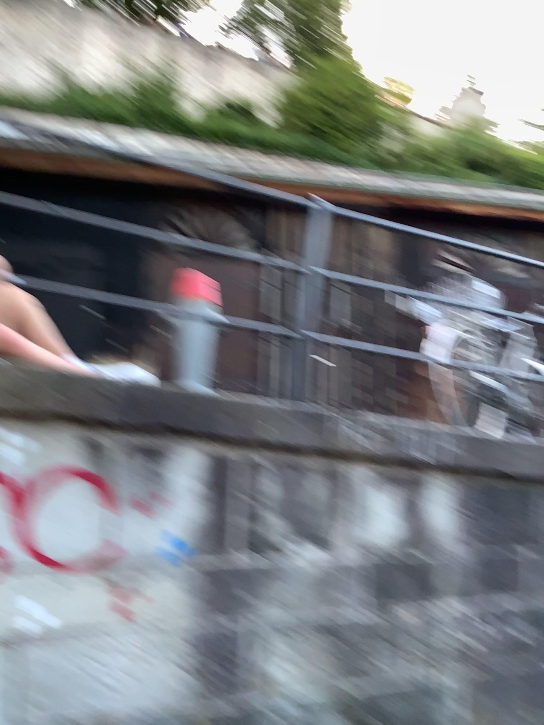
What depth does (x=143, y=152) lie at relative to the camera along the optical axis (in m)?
2.48

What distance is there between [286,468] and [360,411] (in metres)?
0.44

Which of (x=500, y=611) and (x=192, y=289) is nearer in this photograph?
(x=500, y=611)

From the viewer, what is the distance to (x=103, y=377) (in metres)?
2.16

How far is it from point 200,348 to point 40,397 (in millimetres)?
1386

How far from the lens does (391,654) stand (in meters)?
2.52

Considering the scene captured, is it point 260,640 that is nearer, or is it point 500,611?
point 260,640

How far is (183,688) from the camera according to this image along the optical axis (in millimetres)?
2163

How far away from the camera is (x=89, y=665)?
2.06 metres

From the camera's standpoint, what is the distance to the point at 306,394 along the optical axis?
2.69 metres

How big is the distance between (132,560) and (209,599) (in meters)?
0.33

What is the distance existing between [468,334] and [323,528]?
172cm

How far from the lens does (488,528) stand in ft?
9.17

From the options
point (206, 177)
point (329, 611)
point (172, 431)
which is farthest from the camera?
point (206, 177)

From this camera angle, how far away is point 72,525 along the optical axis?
2096 millimetres

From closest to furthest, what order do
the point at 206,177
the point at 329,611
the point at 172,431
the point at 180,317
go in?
the point at 172,431 < the point at 329,611 < the point at 206,177 < the point at 180,317

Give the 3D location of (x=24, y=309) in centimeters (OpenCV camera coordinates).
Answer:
(-125, -27, 306)

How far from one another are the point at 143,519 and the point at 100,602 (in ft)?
1.00

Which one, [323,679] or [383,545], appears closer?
[323,679]

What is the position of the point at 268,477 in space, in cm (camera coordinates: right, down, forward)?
(-1, 45, 240)

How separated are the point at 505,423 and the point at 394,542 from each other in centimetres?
82

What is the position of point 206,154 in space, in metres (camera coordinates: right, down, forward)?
(-0.28, -0.90, 2.61)

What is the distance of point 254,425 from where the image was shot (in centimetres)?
235
